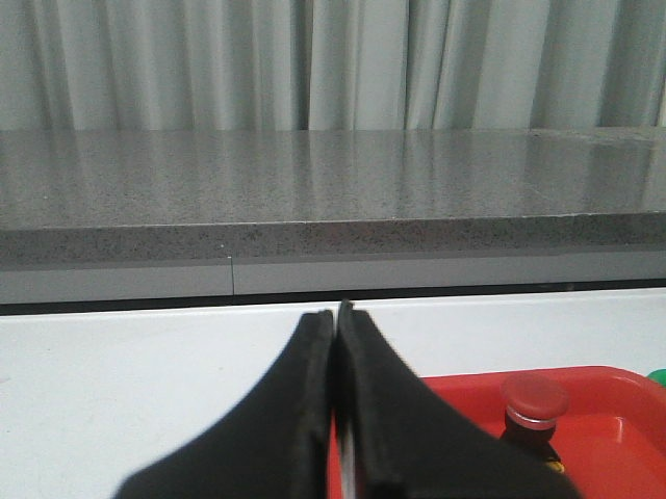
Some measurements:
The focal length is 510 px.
**Could you check which is nearer to the camera, point (x=85, y=62) or point (x=402, y=346)?**
Point (x=402, y=346) is nearer.

**Check which of point (x=548, y=195) and point (x=45, y=248) is farther from the camera.**
Point (x=548, y=195), it's more distant.

**How far is point (x=368, y=296) from where the picture was taken?**
The camera is 595 mm from point (x=368, y=296).

